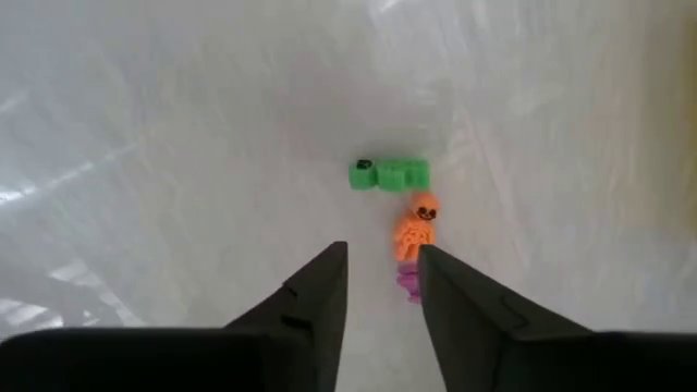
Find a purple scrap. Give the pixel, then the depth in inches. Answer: (x=408, y=279), 7 in
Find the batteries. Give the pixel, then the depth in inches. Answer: I can't see the batteries here.
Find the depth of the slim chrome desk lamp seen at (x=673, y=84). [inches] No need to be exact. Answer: I don't see any slim chrome desk lamp in this image.
